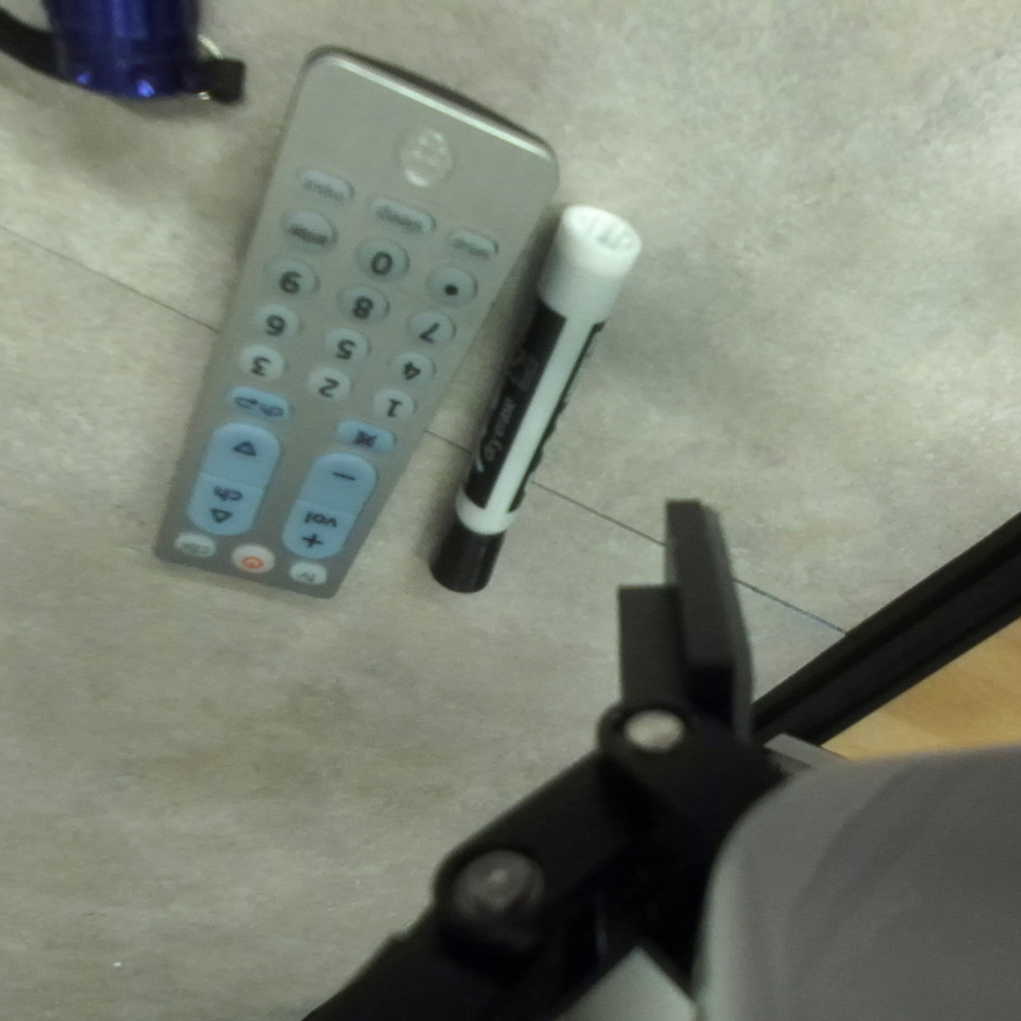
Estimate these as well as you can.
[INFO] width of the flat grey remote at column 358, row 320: 48 mm.
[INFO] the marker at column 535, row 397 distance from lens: 243 mm.
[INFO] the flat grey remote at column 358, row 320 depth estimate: 212 mm.
